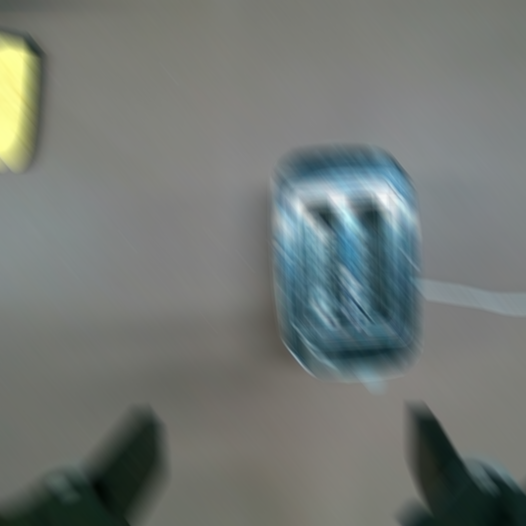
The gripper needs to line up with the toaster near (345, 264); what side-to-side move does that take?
right by 1.9 inches
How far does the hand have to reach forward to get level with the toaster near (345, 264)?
12.3 inches
